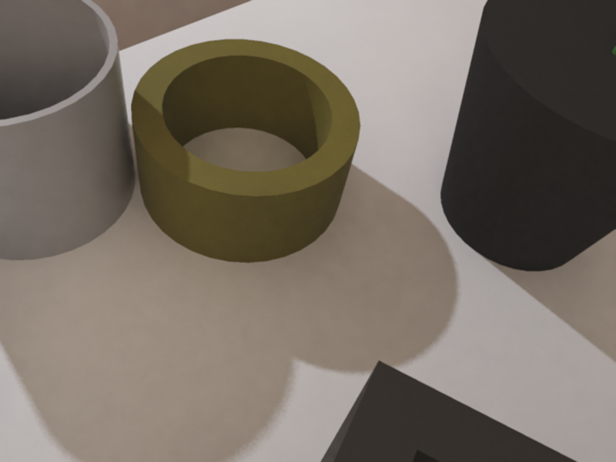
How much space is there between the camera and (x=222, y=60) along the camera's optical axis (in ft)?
0.928

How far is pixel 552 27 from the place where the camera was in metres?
0.239

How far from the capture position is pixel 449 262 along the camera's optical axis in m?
0.287

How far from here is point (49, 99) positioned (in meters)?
0.294

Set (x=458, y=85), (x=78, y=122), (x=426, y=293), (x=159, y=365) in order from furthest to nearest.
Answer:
(x=458, y=85) > (x=426, y=293) > (x=159, y=365) > (x=78, y=122)

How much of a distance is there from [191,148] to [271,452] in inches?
6.33

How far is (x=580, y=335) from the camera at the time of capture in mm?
273

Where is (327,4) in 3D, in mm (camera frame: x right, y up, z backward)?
(14, 158, -408)

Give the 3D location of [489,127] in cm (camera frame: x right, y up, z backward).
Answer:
(7.4, 4.2, -23.8)

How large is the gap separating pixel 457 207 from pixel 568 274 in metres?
0.067

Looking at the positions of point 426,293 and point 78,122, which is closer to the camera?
point 78,122

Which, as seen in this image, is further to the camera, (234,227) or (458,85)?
(458,85)

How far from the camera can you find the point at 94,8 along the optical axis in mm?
240

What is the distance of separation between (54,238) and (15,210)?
0.024 metres

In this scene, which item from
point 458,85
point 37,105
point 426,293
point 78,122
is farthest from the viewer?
point 458,85

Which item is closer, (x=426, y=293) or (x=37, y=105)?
(x=426, y=293)

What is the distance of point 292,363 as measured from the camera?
24.4 cm

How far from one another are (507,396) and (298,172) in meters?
0.130

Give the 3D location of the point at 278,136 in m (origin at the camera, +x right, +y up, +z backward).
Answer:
(-0.016, 0.052, -0.322)

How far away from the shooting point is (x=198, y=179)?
0.233 meters

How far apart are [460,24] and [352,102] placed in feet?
0.619

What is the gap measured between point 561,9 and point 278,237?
0.511 ft

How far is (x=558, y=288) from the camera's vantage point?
28.8 cm
